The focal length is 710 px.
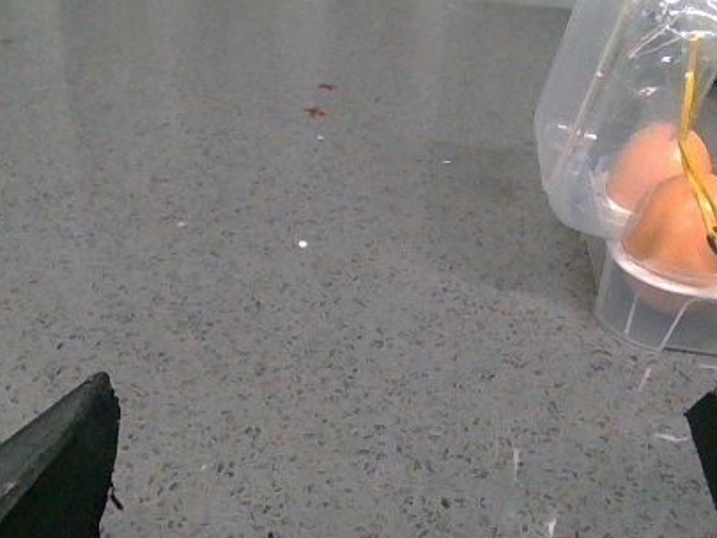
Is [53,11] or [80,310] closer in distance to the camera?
[80,310]

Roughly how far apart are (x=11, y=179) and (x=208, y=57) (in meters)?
0.217

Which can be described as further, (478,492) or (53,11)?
(53,11)

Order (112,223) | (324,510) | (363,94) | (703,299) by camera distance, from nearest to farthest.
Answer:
(324,510) < (703,299) < (112,223) < (363,94)

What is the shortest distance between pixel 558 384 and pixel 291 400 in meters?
0.094

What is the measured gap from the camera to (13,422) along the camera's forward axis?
22.0 cm

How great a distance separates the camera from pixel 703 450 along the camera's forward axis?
101 millimetres

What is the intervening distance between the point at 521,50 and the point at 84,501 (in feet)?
1.891

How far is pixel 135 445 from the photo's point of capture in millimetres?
216

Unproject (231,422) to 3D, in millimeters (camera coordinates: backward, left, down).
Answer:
(-227, 41, 49)

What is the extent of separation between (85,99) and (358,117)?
0.174 metres

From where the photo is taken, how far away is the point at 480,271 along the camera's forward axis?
30.7 centimetres

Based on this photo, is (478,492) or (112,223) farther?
(112,223)

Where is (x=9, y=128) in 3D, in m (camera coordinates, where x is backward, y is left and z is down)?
(-0.400, 0.202, -0.081)

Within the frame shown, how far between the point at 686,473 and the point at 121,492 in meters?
0.171

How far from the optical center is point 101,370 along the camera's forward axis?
24.2 cm

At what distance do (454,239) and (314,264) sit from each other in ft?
0.225

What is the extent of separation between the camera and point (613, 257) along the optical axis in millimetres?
268

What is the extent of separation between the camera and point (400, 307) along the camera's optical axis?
0.929ft

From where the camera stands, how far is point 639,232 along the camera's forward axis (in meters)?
0.265

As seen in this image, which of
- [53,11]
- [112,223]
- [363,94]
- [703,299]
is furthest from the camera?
[53,11]

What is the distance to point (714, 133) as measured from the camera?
462 millimetres

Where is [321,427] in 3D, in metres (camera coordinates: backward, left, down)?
(-0.227, 0.012, 0.051)
